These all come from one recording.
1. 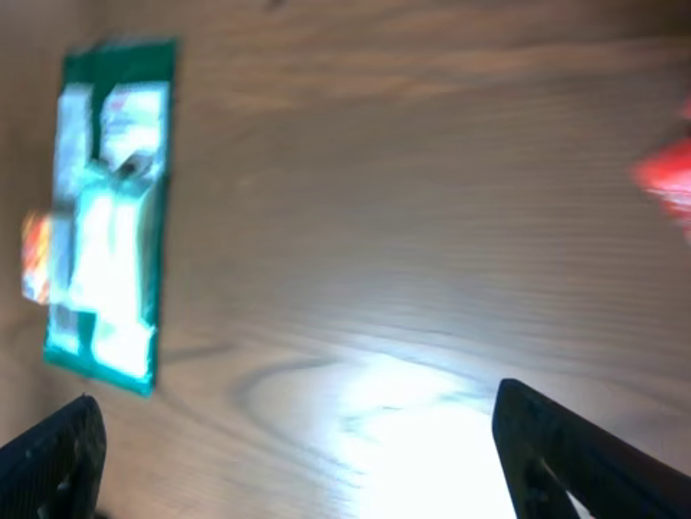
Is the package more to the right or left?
left
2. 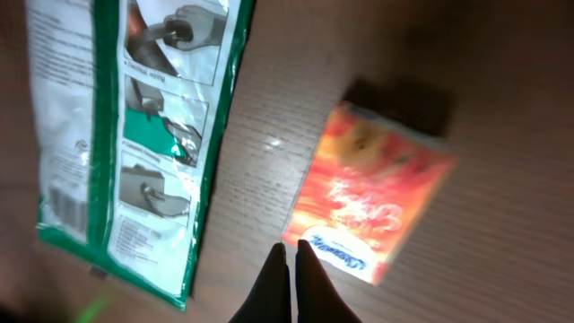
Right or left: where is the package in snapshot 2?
right
